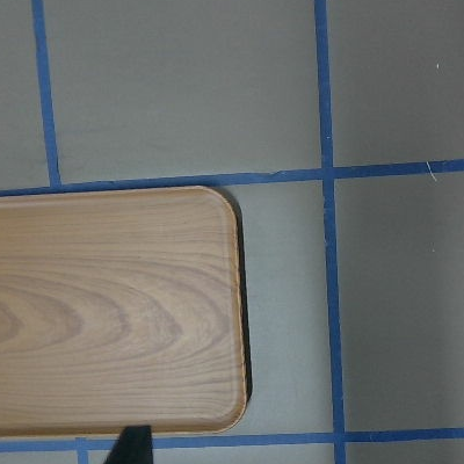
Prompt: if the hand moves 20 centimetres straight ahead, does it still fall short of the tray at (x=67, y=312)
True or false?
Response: true

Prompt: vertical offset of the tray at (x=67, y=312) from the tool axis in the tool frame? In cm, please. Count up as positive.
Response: -4.3

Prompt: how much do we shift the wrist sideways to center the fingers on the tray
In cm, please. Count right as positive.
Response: -20.2

